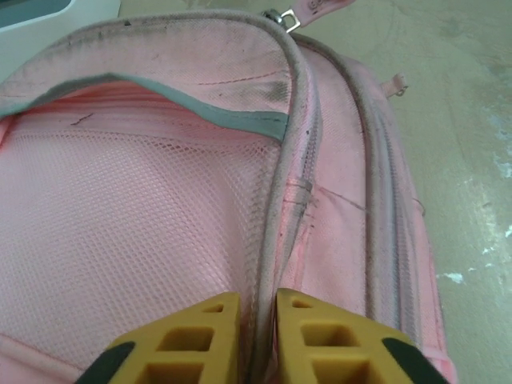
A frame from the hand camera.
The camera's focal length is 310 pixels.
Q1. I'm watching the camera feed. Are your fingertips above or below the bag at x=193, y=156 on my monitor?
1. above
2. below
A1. 2. below

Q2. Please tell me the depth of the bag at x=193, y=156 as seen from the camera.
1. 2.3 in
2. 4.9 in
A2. 2. 4.9 in

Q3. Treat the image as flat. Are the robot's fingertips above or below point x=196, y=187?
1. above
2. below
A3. 2. below

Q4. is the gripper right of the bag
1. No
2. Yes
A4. 2. Yes

